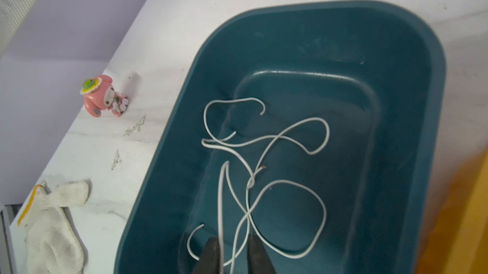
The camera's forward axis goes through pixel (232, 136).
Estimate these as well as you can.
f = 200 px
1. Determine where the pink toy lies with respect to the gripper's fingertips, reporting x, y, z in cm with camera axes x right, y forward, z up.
[-18.2, 18.0, 10.1]
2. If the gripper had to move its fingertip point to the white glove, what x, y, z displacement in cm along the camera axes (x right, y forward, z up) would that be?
[-24.6, 18.0, -8.7]
